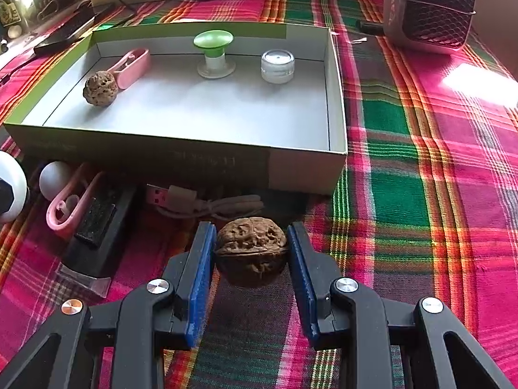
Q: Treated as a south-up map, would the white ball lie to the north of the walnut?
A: no
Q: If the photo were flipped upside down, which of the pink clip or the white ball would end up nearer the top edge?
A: the white ball
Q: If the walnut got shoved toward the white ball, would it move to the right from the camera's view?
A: no
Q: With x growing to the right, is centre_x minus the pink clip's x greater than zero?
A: yes
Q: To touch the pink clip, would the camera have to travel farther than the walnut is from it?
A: yes
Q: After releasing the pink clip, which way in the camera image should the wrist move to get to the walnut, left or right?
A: right
